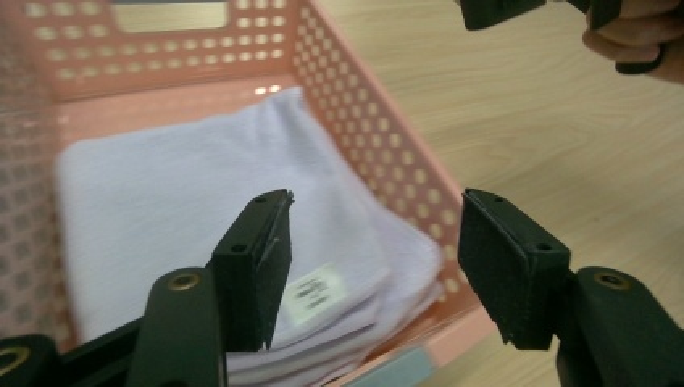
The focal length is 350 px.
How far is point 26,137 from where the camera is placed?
19.8 cm

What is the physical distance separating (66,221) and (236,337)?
0.174 metres

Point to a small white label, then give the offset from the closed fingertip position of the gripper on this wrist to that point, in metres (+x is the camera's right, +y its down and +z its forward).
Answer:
(312,289), offset (-0.024, 0.039, 0.056)

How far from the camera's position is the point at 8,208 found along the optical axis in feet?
0.516

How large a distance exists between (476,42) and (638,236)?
0.996 ft

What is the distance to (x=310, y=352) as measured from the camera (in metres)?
0.168

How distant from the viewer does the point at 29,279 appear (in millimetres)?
157

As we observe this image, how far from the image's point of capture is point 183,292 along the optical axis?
6.3 centimetres

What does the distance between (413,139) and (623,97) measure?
0.446 m

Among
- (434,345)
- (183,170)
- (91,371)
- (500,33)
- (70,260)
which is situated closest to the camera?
(91,371)

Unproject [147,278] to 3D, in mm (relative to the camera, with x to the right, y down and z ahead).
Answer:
(-99, 43, 177)

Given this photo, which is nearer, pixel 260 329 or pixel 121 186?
pixel 260 329

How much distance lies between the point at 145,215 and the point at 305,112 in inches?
5.00

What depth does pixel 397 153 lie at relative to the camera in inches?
8.99

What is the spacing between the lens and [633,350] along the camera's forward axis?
1.96 inches

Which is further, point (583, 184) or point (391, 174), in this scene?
point (583, 184)

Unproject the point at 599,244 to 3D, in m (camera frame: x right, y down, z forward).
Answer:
(0.228, 0.045, 0.308)

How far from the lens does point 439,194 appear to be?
0.203 metres
